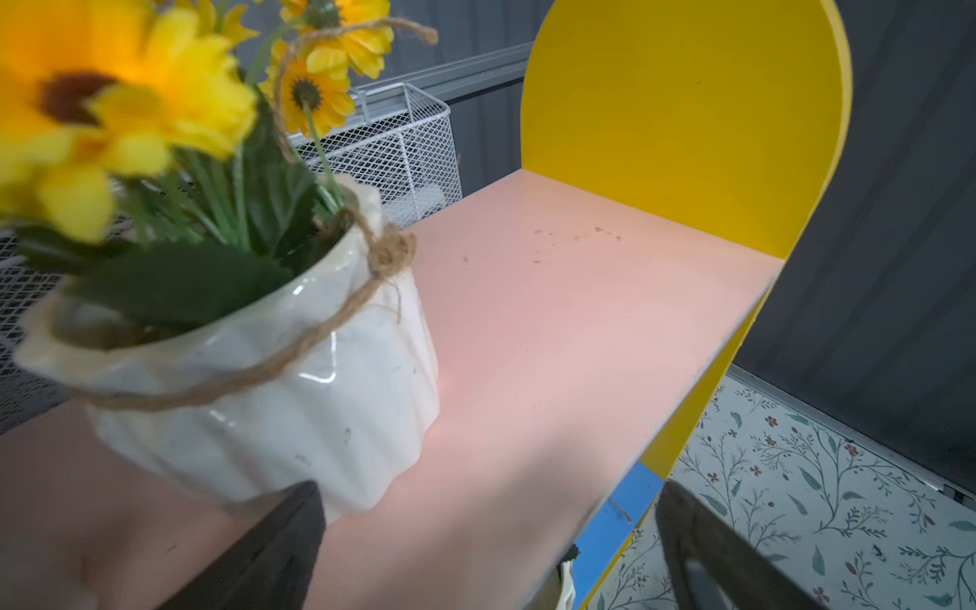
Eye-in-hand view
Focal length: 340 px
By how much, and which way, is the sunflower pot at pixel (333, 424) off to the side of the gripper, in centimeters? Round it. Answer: 4 centimeters left.
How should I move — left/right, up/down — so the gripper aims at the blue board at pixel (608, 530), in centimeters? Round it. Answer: Move 12 centimeters right and 24 centimeters down.
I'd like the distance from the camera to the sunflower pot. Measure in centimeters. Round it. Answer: Roughly 10 centimeters from the viewpoint.
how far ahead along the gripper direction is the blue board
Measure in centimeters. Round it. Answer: Roughly 14 centimeters.
